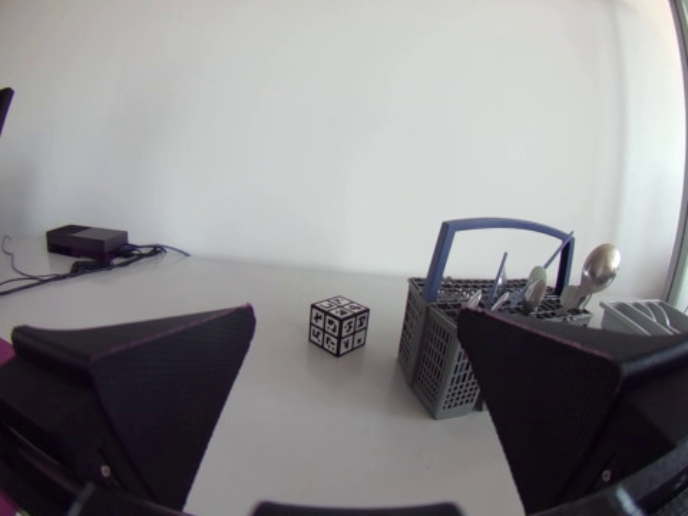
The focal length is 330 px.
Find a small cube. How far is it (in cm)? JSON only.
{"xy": [338, 316], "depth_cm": 42.1}
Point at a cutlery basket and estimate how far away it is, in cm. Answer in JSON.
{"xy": [435, 364], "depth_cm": 31.6}
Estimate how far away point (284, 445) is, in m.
0.253
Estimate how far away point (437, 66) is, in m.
0.731
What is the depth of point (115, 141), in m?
0.704
